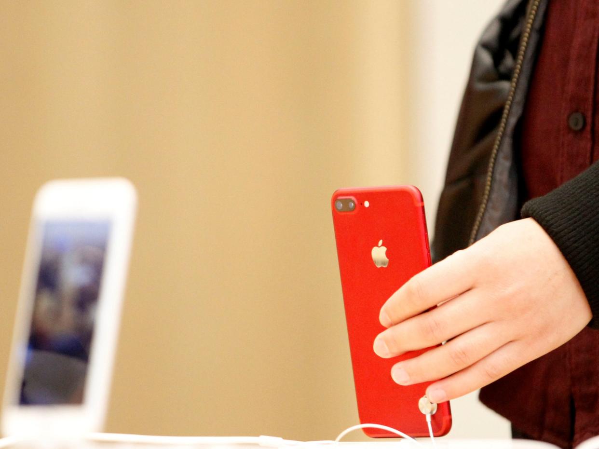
From where the picture was taken, the phone display screen is about 54.3 centimeters away.
The range from the camera to the red iphone is 57.2 centimeters.
From the camera's viewpoint, the closer of the point at (519, 171) and the point at (94, 269) is the point at (94, 269).
From where the picture was taken, the point at (548, 298) is about 49.3 centimeters away.
The point at (35, 374) lies at roughly 54.1 centimeters from the camera.
The direct distance between the phone display screen seen at (64, 310) and the red iphone seen at (368, 284) works out to 18.1 centimeters.
The point at (519, 171) and the point at (35, 374) are 36.4 centimeters apart.
A straight line from the point at (94, 269) to the point at (548, 298) would be 25.6 centimeters long.
